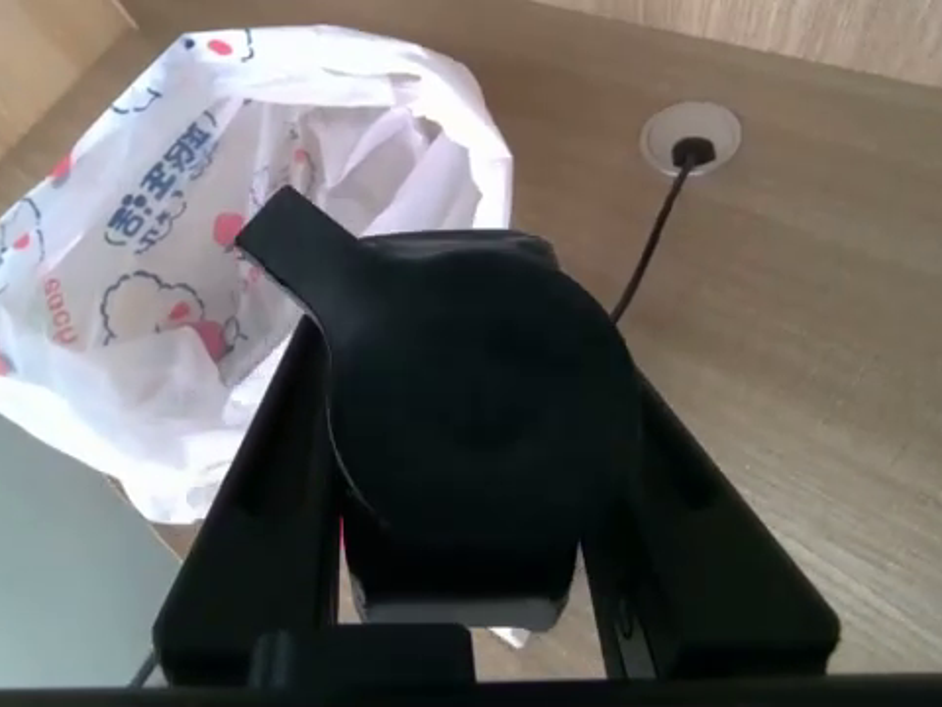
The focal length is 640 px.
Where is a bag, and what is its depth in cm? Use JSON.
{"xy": [122, 325], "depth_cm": 44.9}
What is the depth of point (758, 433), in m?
0.325
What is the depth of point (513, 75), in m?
0.499
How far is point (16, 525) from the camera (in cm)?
140.4
